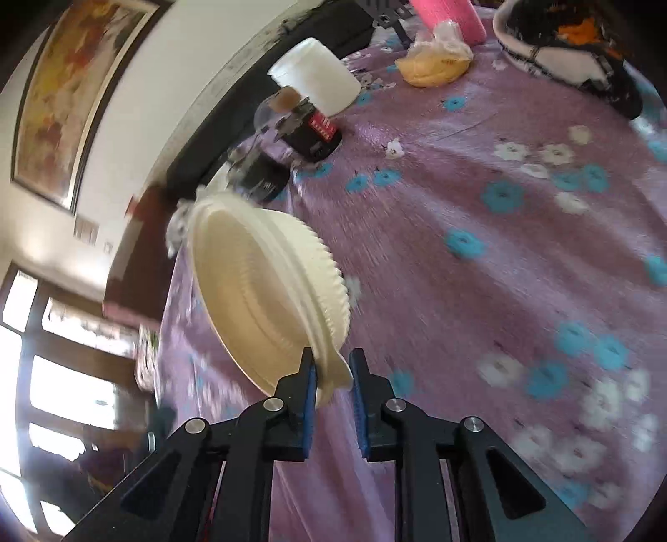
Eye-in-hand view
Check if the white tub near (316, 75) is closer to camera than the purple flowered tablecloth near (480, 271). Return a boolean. False
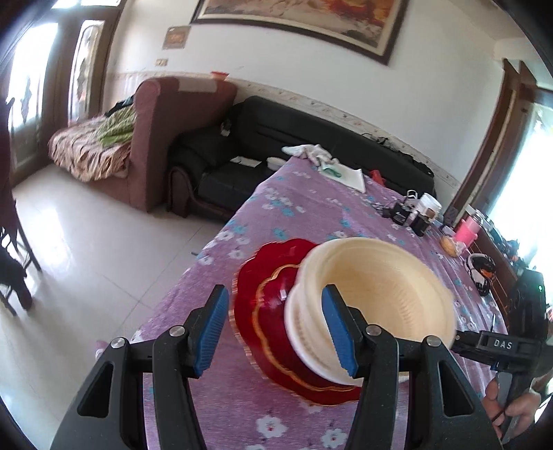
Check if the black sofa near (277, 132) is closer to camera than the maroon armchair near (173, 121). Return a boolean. False
